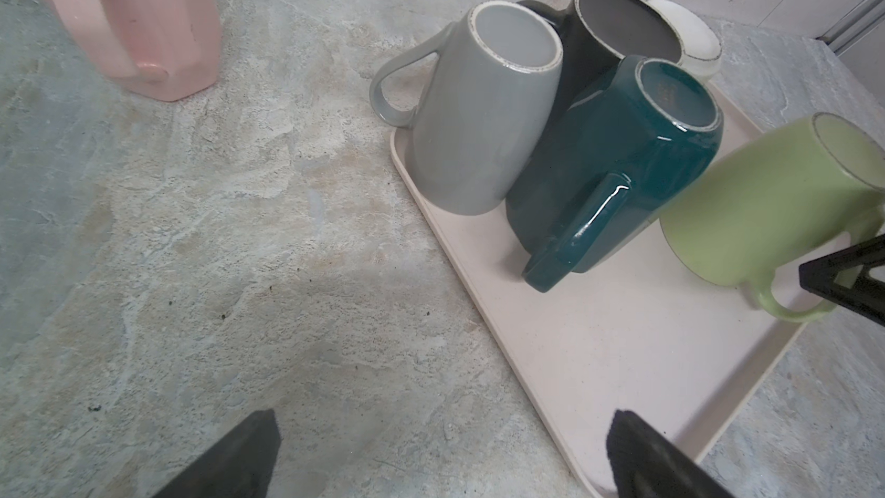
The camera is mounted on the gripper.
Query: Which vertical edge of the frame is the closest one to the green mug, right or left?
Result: right
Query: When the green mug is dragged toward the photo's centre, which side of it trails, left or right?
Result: right
